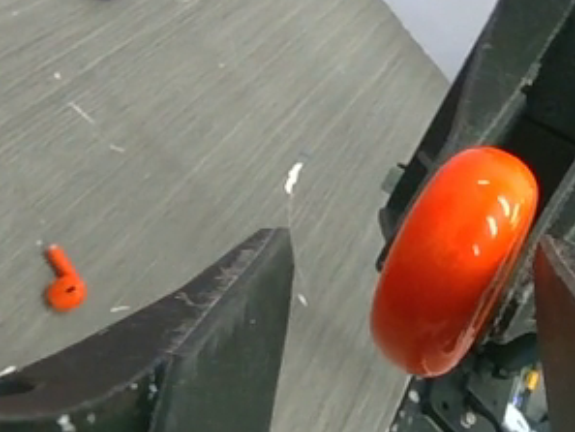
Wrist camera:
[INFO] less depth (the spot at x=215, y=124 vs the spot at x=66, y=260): The spot at x=66, y=260.
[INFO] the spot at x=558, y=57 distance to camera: 22.3 centimetres.
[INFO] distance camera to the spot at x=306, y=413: 45.1 centimetres.
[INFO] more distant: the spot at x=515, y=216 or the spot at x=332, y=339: The spot at x=332, y=339.
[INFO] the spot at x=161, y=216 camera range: 44.6 centimetres.
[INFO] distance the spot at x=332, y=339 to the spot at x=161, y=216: 13.2 centimetres.
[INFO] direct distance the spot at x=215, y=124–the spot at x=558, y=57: 31.0 centimetres.
